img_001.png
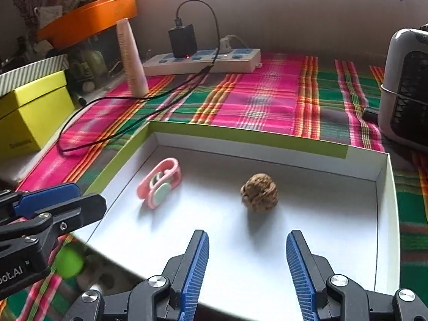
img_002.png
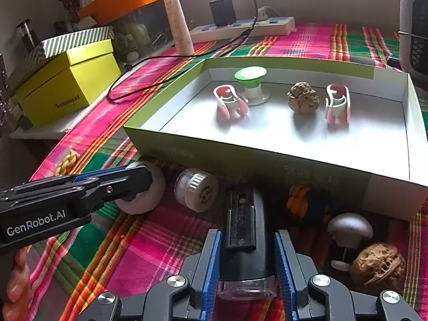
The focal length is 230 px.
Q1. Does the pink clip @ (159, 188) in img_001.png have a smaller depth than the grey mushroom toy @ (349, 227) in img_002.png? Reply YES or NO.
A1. NO

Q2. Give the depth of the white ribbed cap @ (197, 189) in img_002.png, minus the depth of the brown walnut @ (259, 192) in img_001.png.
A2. -25mm

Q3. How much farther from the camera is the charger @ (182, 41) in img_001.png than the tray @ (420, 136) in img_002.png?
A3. 268mm

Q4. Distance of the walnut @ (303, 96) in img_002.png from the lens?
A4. 186mm

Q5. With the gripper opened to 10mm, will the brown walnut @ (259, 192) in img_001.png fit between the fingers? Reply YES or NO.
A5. NO

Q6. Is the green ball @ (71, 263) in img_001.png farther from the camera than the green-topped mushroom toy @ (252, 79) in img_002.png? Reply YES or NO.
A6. NO

